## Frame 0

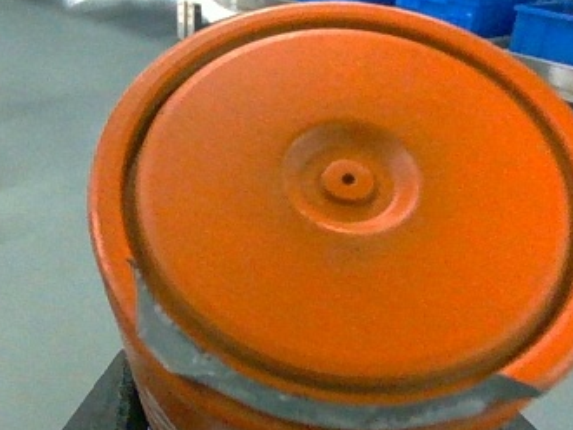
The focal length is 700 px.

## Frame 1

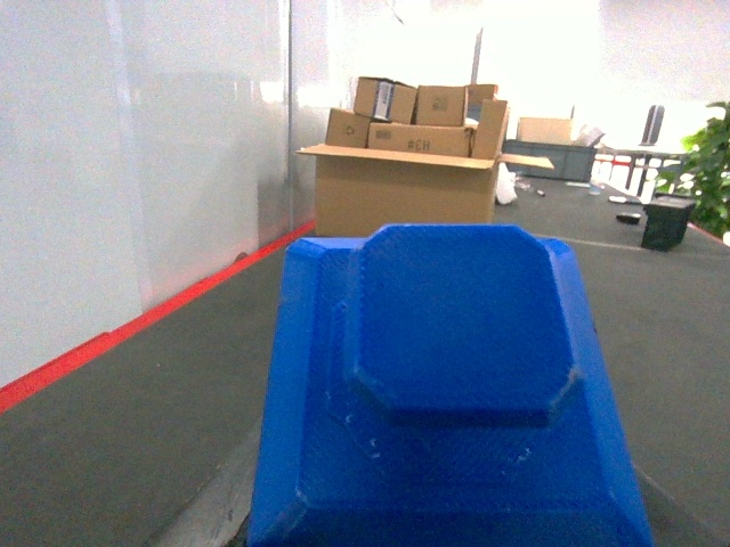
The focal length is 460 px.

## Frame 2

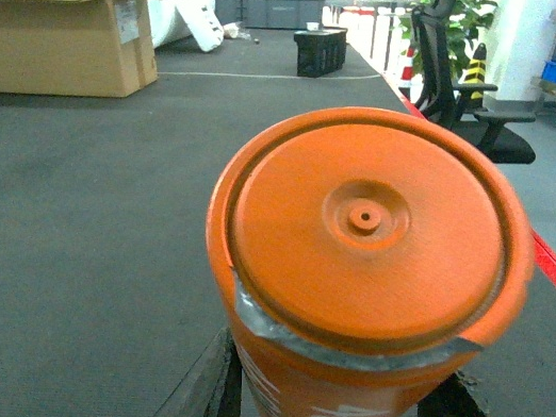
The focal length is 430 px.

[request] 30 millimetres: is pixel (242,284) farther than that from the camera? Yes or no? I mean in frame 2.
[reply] Yes.
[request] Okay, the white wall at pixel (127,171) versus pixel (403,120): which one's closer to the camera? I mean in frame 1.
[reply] The white wall at pixel (127,171).
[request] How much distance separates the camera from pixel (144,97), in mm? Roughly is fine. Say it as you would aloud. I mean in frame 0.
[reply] Sixty-seven millimetres.
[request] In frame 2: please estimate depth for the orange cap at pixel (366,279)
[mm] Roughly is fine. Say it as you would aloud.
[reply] Sixty millimetres.
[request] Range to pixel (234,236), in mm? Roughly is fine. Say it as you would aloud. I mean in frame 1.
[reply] One thousand fifty-one millimetres.
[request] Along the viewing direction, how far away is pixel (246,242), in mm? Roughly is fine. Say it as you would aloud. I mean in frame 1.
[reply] One thousand one hundred ten millimetres.
